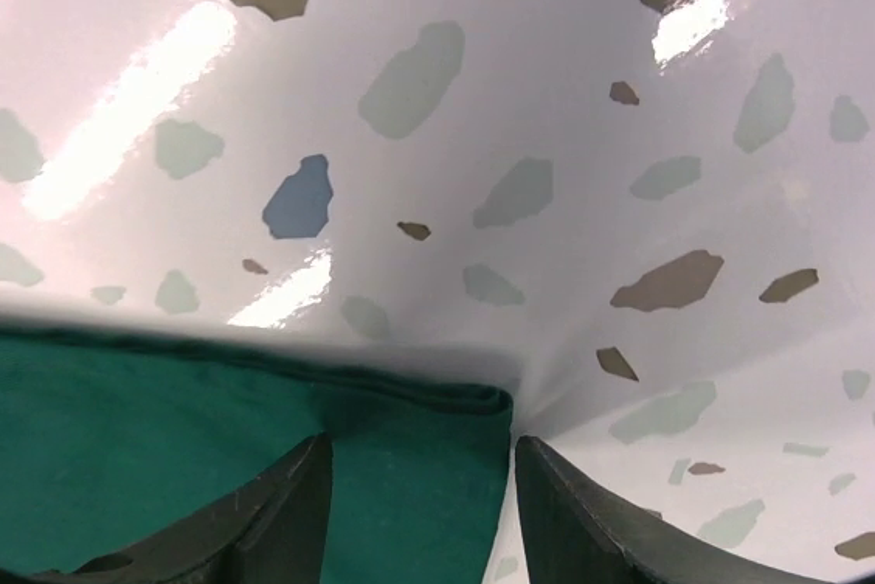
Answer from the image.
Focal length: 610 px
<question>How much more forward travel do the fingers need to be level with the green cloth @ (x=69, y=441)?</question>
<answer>0.4 inches</answer>
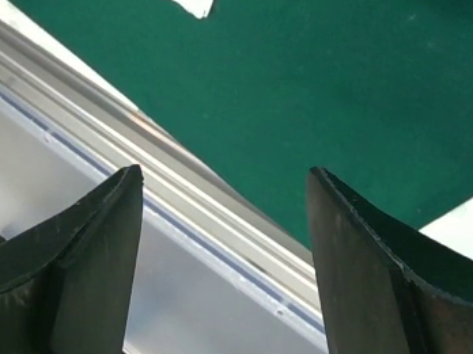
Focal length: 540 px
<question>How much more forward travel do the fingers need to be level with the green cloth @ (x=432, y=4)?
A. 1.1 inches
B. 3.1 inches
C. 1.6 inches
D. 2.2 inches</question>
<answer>D</answer>
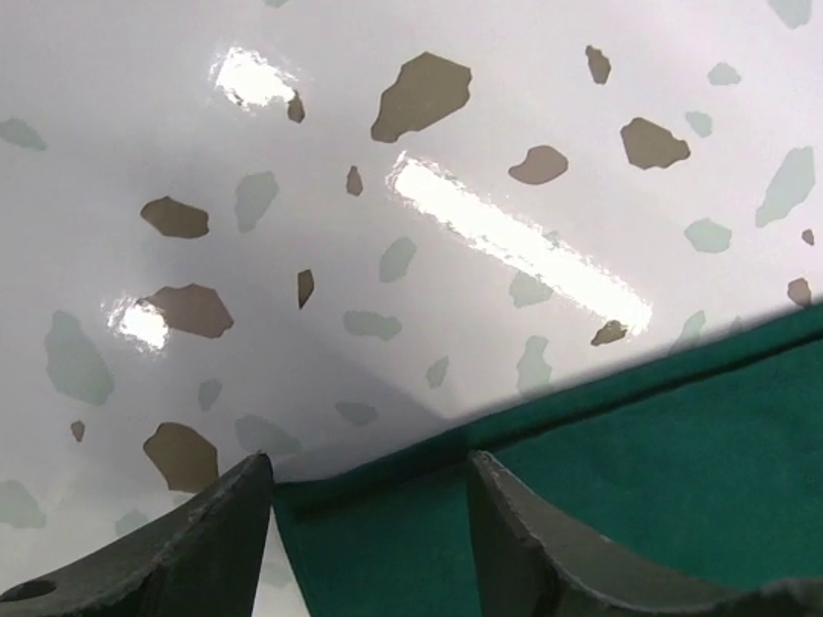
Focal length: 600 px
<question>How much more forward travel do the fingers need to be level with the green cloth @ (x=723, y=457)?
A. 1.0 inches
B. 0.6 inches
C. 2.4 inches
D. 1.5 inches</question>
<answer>B</answer>
